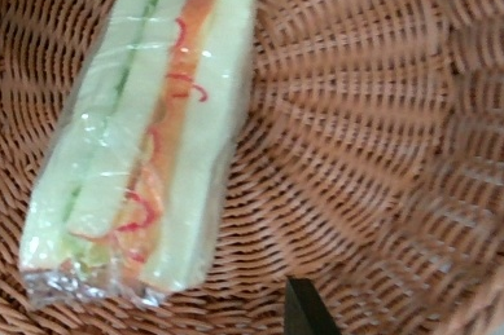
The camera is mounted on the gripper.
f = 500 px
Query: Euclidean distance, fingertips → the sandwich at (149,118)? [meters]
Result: 0.055 meters
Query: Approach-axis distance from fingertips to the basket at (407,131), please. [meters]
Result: 0.065 meters
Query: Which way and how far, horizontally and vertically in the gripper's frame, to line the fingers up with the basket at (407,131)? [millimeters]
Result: 114 millimeters right and 39 millimeters up
